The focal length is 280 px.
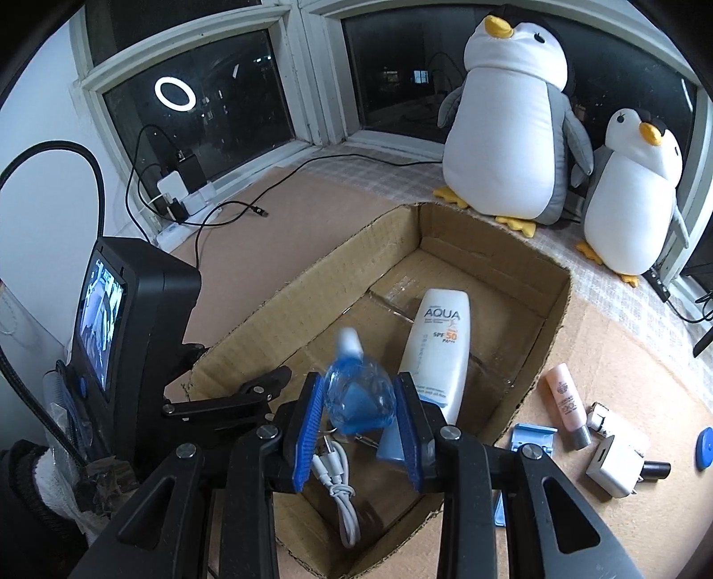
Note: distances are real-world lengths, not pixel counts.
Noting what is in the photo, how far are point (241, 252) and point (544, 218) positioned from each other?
0.399 m

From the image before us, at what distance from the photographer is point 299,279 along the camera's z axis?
0.665 ft

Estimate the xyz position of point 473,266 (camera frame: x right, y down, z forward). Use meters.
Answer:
(0.112, -0.042, 0.248)

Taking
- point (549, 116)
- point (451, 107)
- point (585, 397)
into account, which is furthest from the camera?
point (451, 107)

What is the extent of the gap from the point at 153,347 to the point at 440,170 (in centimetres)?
47.4

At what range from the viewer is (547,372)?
179 mm

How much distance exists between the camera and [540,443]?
0.501ft

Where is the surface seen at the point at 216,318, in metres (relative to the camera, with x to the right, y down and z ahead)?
(-0.157, 0.010, 0.278)

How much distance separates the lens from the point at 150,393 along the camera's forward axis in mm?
75

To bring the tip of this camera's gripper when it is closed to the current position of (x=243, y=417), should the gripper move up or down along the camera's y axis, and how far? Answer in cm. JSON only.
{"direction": "down", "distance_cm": 2.8}

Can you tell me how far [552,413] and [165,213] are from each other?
1.996 feet

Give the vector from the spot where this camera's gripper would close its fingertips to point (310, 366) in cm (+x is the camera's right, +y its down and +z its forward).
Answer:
(-4.0, 1.0, 9.0)

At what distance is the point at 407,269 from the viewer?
268mm

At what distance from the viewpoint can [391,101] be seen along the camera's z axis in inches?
17.22

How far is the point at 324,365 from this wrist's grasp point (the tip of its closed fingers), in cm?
9.6

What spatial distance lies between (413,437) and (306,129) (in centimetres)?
65.1

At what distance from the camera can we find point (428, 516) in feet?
0.319

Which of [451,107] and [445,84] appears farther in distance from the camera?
[445,84]

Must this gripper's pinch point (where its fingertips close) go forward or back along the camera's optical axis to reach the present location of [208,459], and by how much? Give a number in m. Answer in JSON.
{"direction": "back", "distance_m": 0.062}

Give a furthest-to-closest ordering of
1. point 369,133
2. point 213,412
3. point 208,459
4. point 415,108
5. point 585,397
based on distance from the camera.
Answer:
point 369,133 → point 415,108 → point 585,397 → point 213,412 → point 208,459

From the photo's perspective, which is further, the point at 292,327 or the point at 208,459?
the point at 292,327

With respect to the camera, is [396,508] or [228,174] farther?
[228,174]

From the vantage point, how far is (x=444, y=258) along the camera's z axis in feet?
0.887

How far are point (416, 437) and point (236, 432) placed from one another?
99mm

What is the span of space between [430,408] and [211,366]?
6.17 inches

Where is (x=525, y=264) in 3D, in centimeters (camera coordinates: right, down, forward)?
(14.2, -3.8, 20.1)

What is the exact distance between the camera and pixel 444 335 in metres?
0.187
